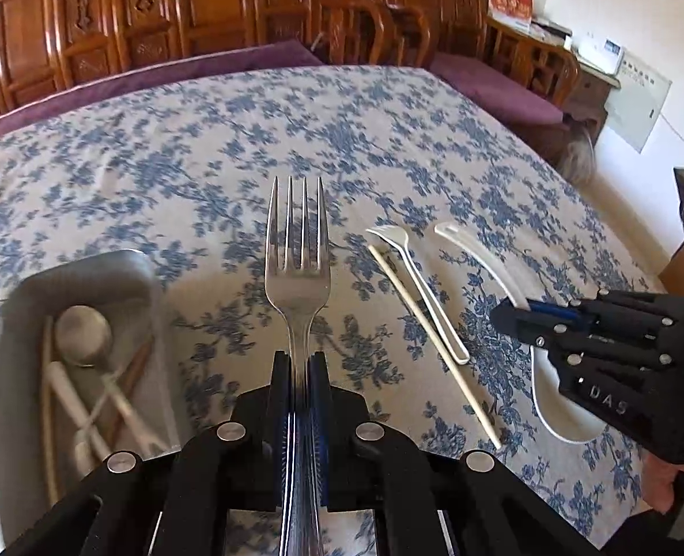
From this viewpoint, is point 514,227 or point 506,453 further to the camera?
point 514,227

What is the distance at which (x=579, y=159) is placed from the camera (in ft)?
4.531

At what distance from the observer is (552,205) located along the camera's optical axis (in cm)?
39.8

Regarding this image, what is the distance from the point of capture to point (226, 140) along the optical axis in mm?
393

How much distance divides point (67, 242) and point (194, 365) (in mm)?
196

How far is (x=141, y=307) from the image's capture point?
0.234 metres

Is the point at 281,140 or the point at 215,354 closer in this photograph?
the point at 215,354

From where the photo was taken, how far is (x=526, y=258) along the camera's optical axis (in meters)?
0.325

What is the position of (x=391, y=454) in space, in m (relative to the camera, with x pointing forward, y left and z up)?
(0.073, -0.012, -0.040)

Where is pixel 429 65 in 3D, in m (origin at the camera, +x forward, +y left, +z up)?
(0.754, -0.232, 0.525)

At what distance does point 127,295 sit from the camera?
23.0cm

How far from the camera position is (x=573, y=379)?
5.10 inches

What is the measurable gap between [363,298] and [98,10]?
1271mm

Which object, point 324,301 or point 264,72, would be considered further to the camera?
point 264,72

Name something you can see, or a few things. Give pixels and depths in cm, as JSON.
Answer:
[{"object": "white chopstick", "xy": [435, 341], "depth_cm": 25.0}, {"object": "small white spoon", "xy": [422, 286], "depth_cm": 28.1}, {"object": "grey tray", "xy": [13, 298], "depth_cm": 16.6}, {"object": "blue floral cloth", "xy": [359, 142], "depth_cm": 41.8}, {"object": "metal fork", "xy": [298, 290], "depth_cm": 14.6}, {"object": "metal spoon", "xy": [85, 335], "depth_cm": 19.6}]

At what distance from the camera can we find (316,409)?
0.089 meters

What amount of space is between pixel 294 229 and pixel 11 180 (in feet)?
1.558

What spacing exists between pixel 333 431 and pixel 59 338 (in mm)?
229
